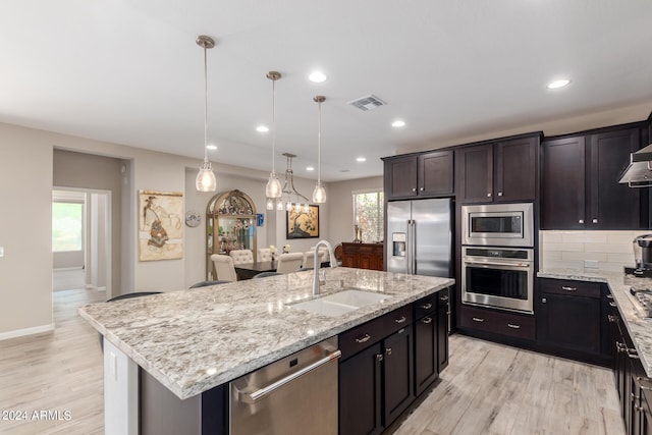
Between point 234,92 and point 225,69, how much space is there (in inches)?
16.9

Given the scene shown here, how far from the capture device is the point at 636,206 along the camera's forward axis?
3074 millimetres

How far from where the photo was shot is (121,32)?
2.03 metres

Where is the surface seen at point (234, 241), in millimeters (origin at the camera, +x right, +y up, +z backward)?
(-2032, -545, -6816)

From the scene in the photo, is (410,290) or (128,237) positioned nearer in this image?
(410,290)

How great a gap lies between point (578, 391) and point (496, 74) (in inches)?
110

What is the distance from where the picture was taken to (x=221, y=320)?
1.64 metres

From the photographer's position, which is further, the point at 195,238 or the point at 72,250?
the point at 72,250

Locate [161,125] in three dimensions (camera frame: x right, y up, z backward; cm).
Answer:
(-211, 118, -392)

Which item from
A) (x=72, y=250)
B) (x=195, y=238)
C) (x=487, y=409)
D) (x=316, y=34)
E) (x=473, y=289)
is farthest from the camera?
(x=72, y=250)

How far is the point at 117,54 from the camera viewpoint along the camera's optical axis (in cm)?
229

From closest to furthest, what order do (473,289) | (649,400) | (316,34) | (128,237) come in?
(649,400)
(316,34)
(473,289)
(128,237)

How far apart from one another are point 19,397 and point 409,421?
316cm

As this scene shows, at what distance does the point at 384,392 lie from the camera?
1975 mm

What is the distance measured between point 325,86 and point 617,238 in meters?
3.54

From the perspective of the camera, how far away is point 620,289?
7.96ft

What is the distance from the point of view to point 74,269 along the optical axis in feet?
31.9

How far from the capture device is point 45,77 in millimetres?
2635

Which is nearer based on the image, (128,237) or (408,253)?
(408,253)

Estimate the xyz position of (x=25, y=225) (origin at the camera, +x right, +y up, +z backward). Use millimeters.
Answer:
(-3950, -107, -4027)

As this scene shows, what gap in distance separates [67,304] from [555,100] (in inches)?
323

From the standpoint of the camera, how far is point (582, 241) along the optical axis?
3.56 metres

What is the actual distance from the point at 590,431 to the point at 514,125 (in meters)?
3.19
